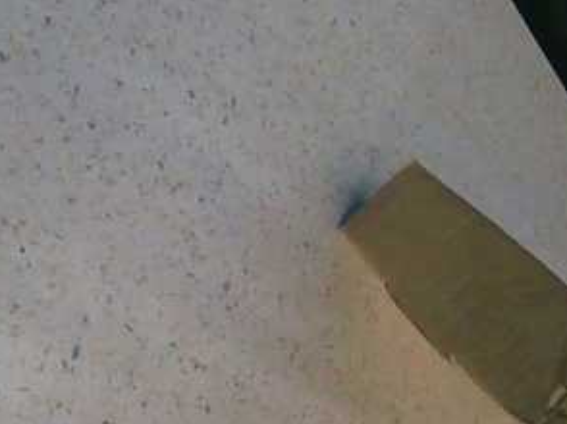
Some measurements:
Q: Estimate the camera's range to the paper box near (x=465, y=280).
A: ~33.0 cm
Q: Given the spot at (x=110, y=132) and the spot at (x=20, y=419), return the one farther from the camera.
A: The spot at (x=110, y=132)
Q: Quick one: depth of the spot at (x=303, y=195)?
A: ~38.0 cm
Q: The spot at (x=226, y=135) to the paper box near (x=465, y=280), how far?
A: ~12.1 cm
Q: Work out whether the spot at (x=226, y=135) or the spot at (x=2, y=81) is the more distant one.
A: The spot at (x=226, y=135)
